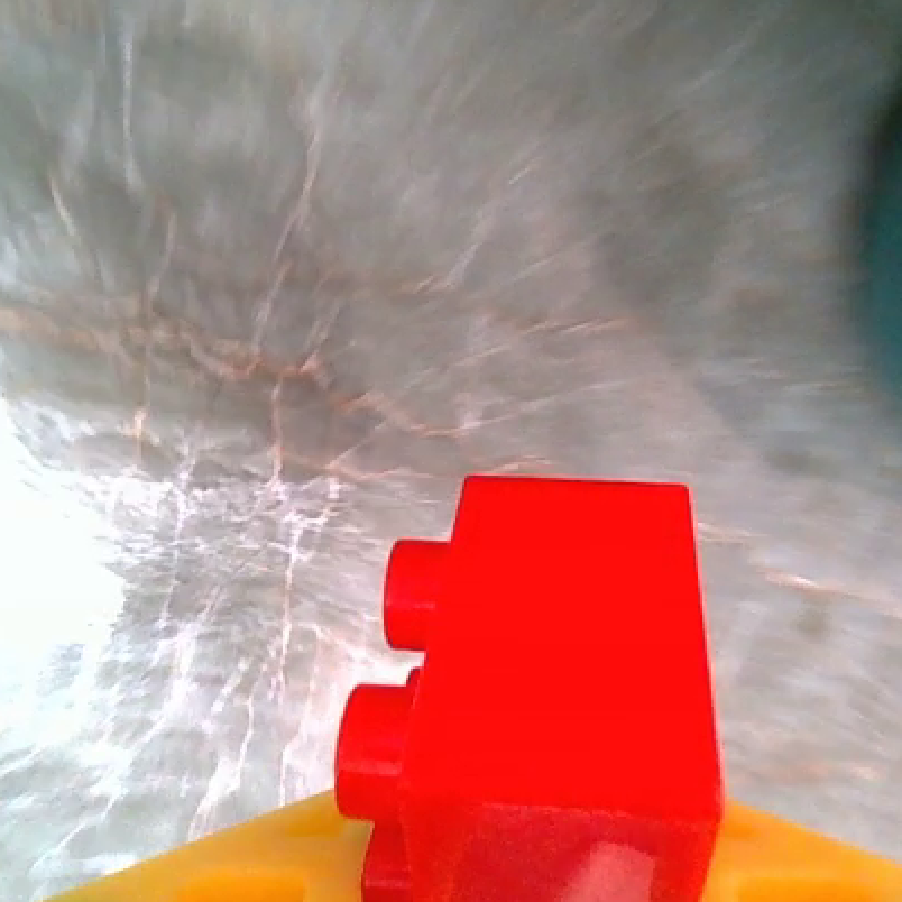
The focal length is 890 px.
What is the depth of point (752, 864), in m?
0.071
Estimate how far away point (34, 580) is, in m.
0.118
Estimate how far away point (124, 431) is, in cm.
11.4
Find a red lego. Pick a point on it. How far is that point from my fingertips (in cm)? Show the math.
Where the fingertips would meet: pixel (518, 829), depth: about 9.4 cm
Red lego: pixel (535, 781), depth: about 5.6 cm
Forward = object depth - fingertip depth = 5.6 - 9.4 = -3.8 cm
Right of the fingertips: about 0.1 cm
Down from the fingertips: about -1.7 cm
Distance = sqrt(forward^2 + right^2 + down^2) = sqrt((-3.8)^2 + 0.1^2 + (-1.7)^2) = 4.2 cm
